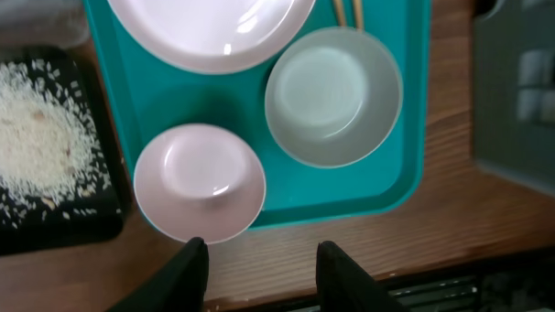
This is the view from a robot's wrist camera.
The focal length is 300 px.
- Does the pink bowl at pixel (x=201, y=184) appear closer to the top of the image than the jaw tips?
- Yes.
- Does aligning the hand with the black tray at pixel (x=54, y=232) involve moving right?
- No.
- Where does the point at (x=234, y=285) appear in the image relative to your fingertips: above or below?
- Below.
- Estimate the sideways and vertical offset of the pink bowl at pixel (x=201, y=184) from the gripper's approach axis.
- Left by 6.6 cm and down by 10.2 cm.
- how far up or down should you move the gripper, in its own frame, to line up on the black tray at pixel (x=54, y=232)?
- Down by 15.3 cm.
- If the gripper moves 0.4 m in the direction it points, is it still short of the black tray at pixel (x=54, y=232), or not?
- No.
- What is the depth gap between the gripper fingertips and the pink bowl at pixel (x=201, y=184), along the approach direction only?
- ~19.7 cm.
